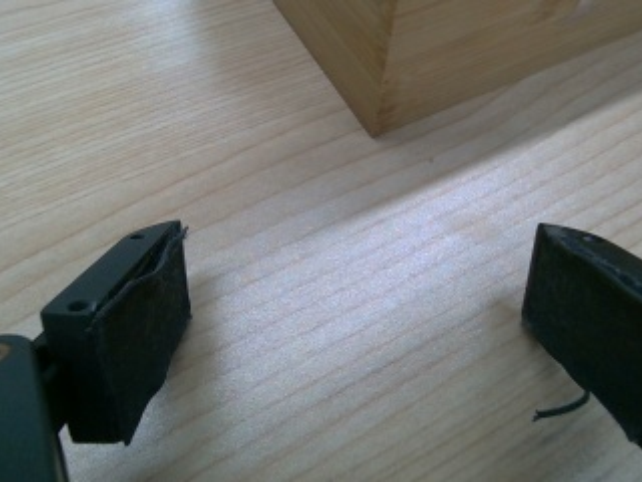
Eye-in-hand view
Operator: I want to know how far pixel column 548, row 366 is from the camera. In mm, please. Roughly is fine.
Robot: approximately 98 mm
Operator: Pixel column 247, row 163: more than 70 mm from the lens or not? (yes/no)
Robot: yes
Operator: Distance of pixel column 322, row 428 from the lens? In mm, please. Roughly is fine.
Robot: approximately 91 mm
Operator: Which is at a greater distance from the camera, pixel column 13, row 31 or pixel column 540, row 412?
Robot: pixel column 13, row 31
